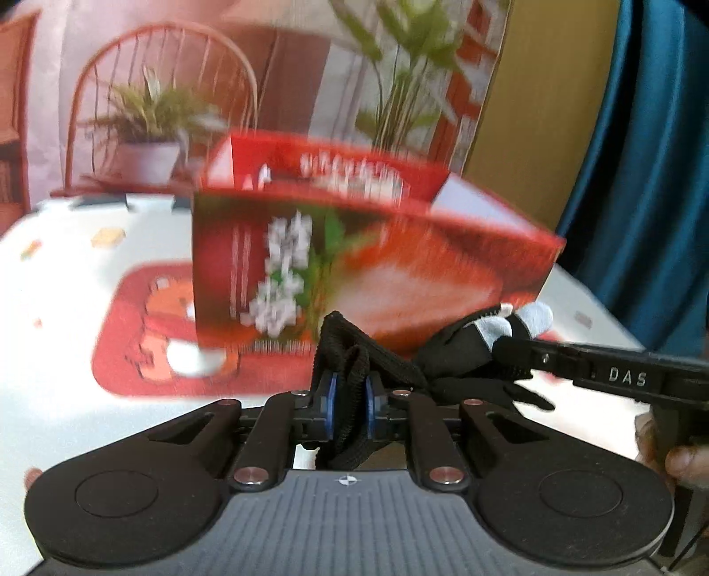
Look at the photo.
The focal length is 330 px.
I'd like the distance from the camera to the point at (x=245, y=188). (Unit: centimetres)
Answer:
Around 17.1 centimetres
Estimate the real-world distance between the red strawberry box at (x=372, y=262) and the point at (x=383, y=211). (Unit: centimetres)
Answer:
Around 3.7 centimetres
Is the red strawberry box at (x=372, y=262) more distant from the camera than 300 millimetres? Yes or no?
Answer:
No
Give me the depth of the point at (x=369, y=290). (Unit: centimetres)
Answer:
Around 23.3 centimetres
